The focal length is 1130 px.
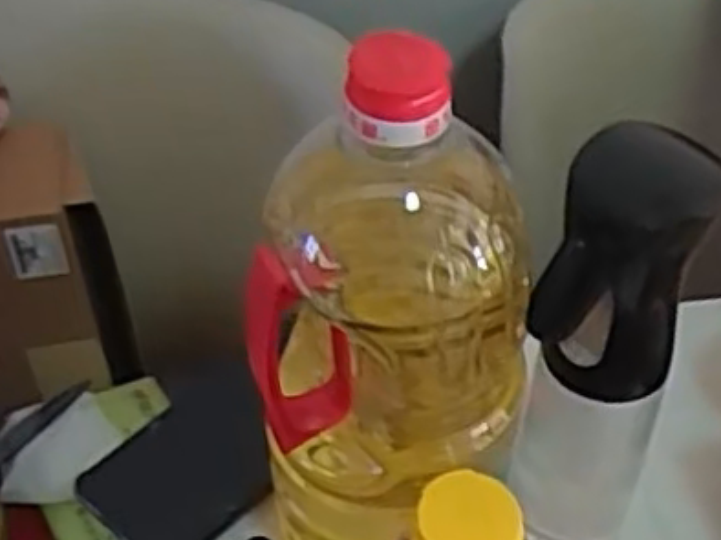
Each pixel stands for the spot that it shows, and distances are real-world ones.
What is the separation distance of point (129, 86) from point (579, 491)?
0.463 metres

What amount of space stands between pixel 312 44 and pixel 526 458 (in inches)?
13.64

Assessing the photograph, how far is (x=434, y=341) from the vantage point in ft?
1.456

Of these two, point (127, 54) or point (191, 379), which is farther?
point (191, 379)

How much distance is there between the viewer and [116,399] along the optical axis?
2.451 ft

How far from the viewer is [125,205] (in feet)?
2.912

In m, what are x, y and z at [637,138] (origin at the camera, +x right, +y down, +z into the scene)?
(0.098, -0.047, 0.404)

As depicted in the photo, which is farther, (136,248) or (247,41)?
(136,248)

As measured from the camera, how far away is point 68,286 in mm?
704

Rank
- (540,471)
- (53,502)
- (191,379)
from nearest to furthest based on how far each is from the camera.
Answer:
(540,471) → (53,502) → (191,379)

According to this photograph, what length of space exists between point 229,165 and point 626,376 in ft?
1.505

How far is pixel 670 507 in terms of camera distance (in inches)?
23.04

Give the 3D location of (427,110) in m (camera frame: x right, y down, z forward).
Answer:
(0.021, -0.051, 0.362)

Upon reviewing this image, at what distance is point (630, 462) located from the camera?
0.499 m

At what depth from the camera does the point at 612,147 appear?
40.0 cm

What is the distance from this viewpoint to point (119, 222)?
2.941 feet

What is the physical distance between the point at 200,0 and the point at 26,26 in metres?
0.136

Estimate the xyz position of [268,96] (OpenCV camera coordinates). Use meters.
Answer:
(-0.063, -0.119, 0.780)

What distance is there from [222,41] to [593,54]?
0.802 feet

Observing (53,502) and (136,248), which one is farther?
(136,248)

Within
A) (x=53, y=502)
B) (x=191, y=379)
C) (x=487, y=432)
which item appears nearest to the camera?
(x=487, y=432)

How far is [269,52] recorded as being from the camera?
2.474ft

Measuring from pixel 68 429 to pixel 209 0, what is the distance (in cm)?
29.4
